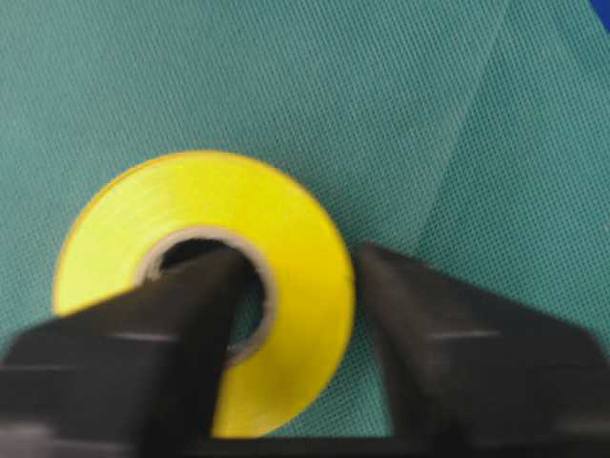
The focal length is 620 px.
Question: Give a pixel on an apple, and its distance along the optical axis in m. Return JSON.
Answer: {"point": null, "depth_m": null}

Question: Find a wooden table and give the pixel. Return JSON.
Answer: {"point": null}

Question: Where along the depth axis is the yellow tape at pixel column 287, row 229, counting from the camera in m? Return JSON.
Answer: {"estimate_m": 0.142}

